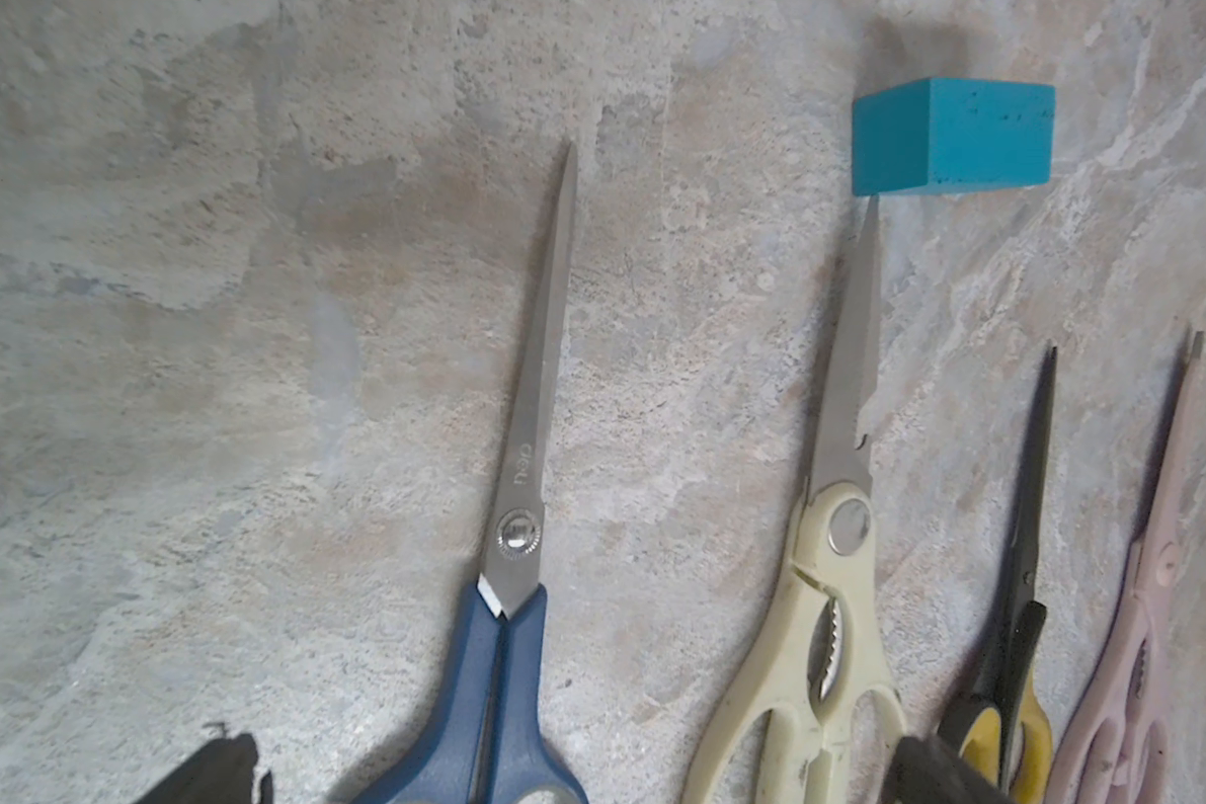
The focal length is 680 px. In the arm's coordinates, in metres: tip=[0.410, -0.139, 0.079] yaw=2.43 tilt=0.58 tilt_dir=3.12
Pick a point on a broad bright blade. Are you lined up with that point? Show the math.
Broad bright blade: pixel (514, 529)
Where the gripper would land: (449, 584)
Offset right in the image ~ 0.014 m
Offset up in the image ~ 0.011 m
Image right, in the arm's axes = (cos(yaw), sin(yaw)) = (cos(2.43), sin(2.43)) = (-0.757, 0.653)
Image up, in the arm's axes = (-sin(yaw), cos(yaw)) = (-0.653, -0.757)
Move = offset right * image right + offset up * image up = 0.014 * (-0.757, 0.653) + 0.011 * (-0.653, -0.757) = (-0.018, 0.001) m
Goal = tip + move = (0.410, -0.139) + (-0.018, 0.001) = (0.392, -0.138) m
Distance to move = sqrt((-0.018)**2 + 0.001**2) = 0.018 m
Lined up (within 0.02 m)? 0.018 < 0.02, so yes
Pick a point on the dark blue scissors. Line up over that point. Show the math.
Dark blue scissors: pixel (467, 777)
Where the gripper would land: (449, 584)
Offset right in the image ~ 0.001 m
Offset up in the image ~ -0.040 m
Image right, in the arm's axes = (cos(yaw), sin(yaw)) = (cos(2.43), sin(2.43)) = (-0.757, 0.653)
Image up, in the arm's axes = (-sin(yaw), cos(yaw)) = (-0.653, -0.757)
Move = offset right * image right + offset up * image up = 0.001 * (-0.757, 0.653) + (-0.040) * (-0.653, -0.757) = (0.025, 0.031) m
Goal = tip + move = (0.410, -0.139) + (0.025, 0.031) = (0.435, -0.108) m
Distance to move = sqrt(0.025**2 + 0.031**2) = 0.040 m
Lined up before moving (within 0.02 m)? 0.040 >= 0.02, so no
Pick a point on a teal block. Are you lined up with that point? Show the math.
Teal block: pixel (946, 136)
Where the gripper would land: (449, 584)
Offset right in the image ~ 0.119 m
Offset up in the image ~ 0.098 m
Image right, in the arm's axes = (cos(yaw), sin(yaw)) = (cos(2.43), sin(2.43)) = (-0.757, 0.653)
Image up, in the arm's axes = (-sin(yaw), cos(yaw)) = (-0.653, -0.757)
Move = offset right * image right + offset up * image up = 0.119 * (-0.757, 0.653) + 0.098 * (-0.653, -0.757) = (-0.154, 0.004) m
Goal = tip + move = (0.410, -0.139) + (-0.154, 0.004) = (0.256, -0.135) m
Distance to move = sqrt((-0.154)**2 + 0.004**2) = 0.154 m
Lined up (within 0.02 m)? 0.154 >= 0.02, so no
